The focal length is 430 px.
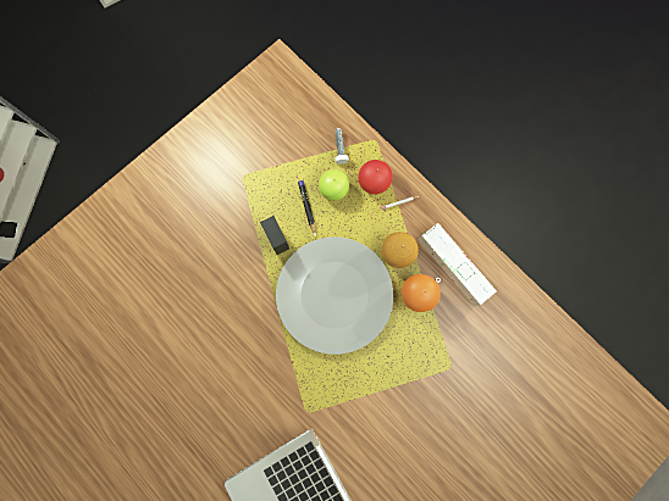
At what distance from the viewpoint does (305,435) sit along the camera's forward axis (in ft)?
2.900

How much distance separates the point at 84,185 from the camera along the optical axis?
181.3 centimetres

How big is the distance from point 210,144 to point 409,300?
578 millimetres

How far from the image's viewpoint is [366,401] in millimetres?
912

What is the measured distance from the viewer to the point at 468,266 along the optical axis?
931 mm

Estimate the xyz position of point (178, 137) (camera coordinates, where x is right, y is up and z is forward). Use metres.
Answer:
(-0.364, 0.266, 1.016)

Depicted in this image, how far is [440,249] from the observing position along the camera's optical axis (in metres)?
0.937

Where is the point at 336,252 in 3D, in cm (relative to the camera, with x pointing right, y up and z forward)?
(0.4, -0.5, 96.1)

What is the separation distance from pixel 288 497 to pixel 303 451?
0.092 metres

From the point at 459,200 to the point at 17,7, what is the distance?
2163 millimetres

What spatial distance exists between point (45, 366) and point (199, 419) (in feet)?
1.144

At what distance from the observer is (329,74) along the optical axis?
1941 millimetres

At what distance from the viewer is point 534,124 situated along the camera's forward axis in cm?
191.8

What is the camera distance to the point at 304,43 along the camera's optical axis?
1.968 metres

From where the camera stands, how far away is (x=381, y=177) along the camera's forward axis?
0.937m

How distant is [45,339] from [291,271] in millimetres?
545

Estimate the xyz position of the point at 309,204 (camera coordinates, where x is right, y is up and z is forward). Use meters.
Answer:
(-0.056, 0.105, 0.981)
